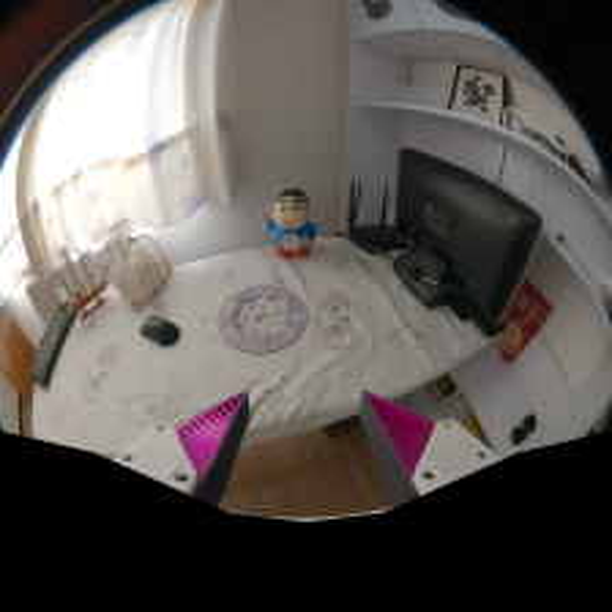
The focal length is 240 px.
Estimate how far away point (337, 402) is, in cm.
43.0
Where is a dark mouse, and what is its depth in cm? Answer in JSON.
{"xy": [162, 331], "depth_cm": 49.6}
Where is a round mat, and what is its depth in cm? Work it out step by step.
Location: (252, 318)
Edges: (217, 319), (307, 319)
Size in the image = 307 - 217 = 90 px
True size ≈ 22.5 cm
Depth = focal length * true size / size in the image = 240 * 22.5 / 90 = 60.0 cm
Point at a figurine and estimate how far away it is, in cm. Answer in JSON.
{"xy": [290, 222], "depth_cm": 64.4}
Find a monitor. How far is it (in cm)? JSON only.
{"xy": [465, 239], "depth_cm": 47.2}
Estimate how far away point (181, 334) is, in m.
0.53
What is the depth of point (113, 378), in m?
0.41
